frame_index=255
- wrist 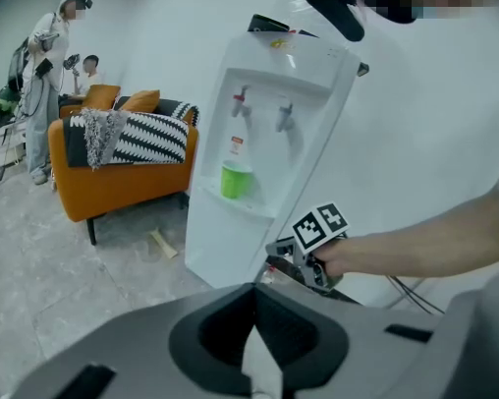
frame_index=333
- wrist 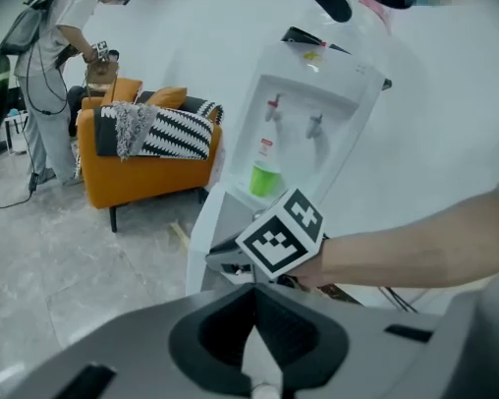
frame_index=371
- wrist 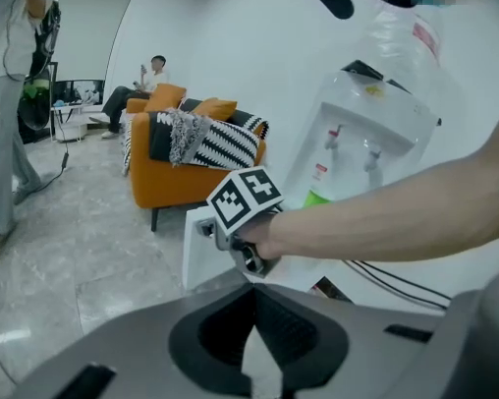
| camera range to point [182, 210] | 91 cm |
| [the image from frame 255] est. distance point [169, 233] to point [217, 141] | 62 cm |
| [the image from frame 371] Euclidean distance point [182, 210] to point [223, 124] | 59 cm |
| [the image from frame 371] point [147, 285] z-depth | 47 cm |
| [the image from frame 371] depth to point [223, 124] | 63 cm |
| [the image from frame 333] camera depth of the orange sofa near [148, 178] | 61 cm |
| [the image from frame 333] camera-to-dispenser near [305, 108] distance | 31 cm |
